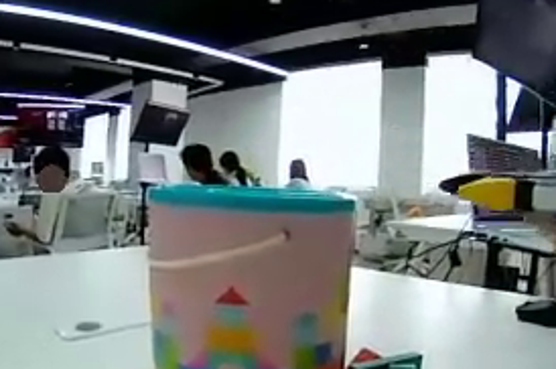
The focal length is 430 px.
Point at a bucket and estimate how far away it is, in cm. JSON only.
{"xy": [248, 260], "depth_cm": 32.3}
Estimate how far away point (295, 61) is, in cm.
559.9
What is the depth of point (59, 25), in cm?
417.7
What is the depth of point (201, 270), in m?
0.329
